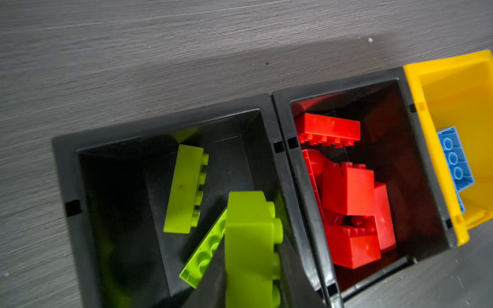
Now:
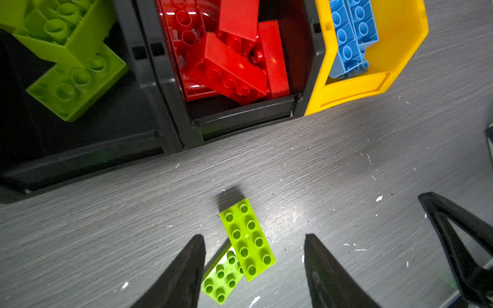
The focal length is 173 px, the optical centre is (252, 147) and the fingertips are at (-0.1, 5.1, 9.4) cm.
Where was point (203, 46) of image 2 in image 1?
[349, 254]
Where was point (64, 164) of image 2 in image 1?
out of view
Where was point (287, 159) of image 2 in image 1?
[381, 294]
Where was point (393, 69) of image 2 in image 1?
[490, 209]
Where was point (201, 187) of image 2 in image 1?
out of view
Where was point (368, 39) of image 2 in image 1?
[463, 181]
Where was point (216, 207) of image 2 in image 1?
out of view
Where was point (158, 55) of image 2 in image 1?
[333, 294]
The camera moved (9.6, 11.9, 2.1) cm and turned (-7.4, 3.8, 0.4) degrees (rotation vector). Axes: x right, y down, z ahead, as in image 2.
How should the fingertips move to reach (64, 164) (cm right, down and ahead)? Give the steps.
Match in image 1: out of view, so can't triangulate
Depth by eye ≈ 11.7 cm
Right of the camera = (x - centre x) × depth / focal length = (64 - 252) × 11.7 / 173 = -12.7 cm
Down from the camera = (y - centre y) × depth / focal length = (164 - 147) × 11.7 / 173 = 1.1 cm
From the fingertips = (right, down, depth) - fingertips = (-12.7, 1.1, 11.7) - (-0.1, 5.1, 9.4) = (-12.6, -4.0, 2.3) cm
Between the fingers? no
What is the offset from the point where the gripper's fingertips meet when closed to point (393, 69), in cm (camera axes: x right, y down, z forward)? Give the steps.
Match in image 1: (490, 209)
Lens distortion: small
Corrected for the turn = (490, 209) rotated by (7.4, -3.8, -0.4) degrees = (453, 179)
Disparity in y = 179 - 69 = 110 px
Pixels from centre = 179 - 147 = 32 px
Depth = (focal length × move down - pixels from centre × move ahead) / disparity = (173 × 11.9 - 32 × 2.1) / 110 = (2058.7 - 67.2) / 110 = 1991.5 / 110 = 18.1 cm
Right of the camera ≈ 14.8 cm
Down from the camera ≈ -7.7 cm
From the fingertips = (right, down, depth) - fingertips = (14.8, -7.7, 18.1) - (-0.1, 5.1, 9.4) = (14.9, -12.8, 8.7) cm
Between the fingers? no
